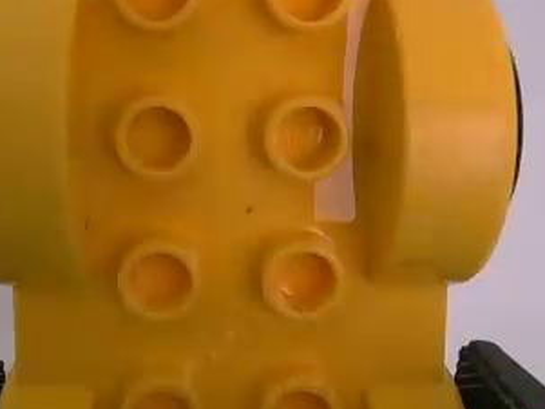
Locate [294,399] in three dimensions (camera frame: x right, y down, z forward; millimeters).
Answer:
(2, 21, 80)

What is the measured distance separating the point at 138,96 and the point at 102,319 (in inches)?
0.96

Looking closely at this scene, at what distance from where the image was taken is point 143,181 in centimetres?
7.4

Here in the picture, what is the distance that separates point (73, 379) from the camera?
3.04 inches

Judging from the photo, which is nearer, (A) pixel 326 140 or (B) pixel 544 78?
(A) pixel 326 140

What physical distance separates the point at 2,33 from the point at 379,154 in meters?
0.039

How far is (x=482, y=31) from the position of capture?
0.071 metres

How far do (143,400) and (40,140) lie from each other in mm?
32

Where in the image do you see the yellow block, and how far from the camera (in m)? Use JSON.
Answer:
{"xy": [232, 183], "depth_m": 0.075}

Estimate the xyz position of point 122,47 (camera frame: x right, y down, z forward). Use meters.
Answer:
(-0.016, -0.016, 0.071)

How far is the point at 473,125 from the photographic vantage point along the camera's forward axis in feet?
0.224

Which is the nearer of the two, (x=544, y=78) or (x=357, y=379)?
(x=357, y=379)

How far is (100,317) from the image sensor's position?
0.250 ft

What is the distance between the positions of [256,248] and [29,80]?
29mm

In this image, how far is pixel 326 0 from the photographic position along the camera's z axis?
7.3 centimetres

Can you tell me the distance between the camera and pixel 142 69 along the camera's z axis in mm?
71

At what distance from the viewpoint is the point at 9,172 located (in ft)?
0.211
